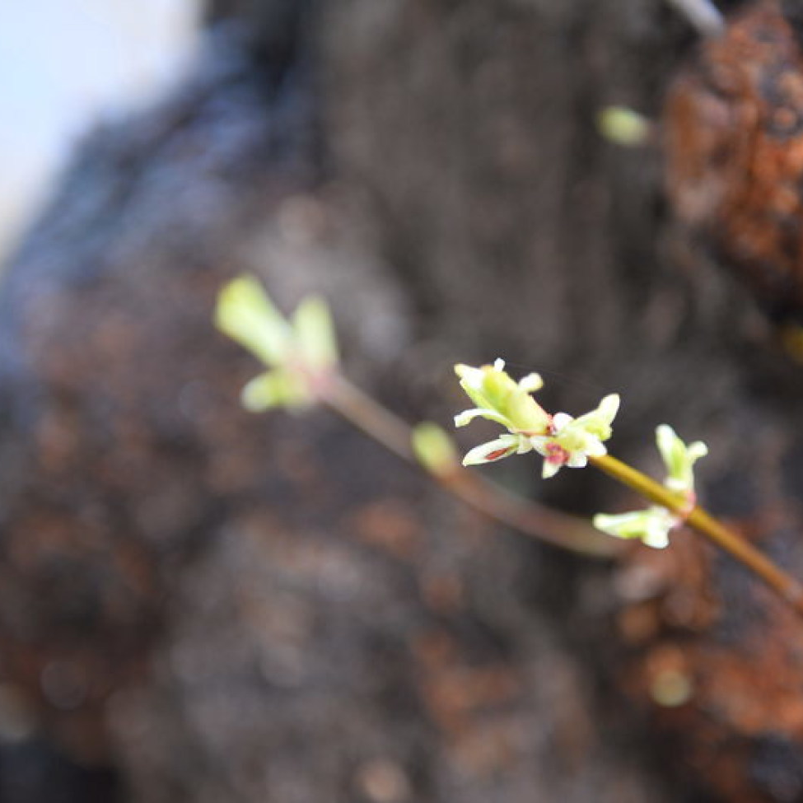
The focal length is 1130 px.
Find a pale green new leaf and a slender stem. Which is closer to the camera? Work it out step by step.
Pale green new leaf: pixel (254, 320), depth ≈ 12.5 cm
Slender stem: pixel (763, 568), depth ≈ 9.9 cm
Compare the depths: 9.9 < 12.5
Closer: slender stem
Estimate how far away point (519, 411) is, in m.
0.08
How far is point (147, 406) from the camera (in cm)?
16.4
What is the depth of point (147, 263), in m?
0.17
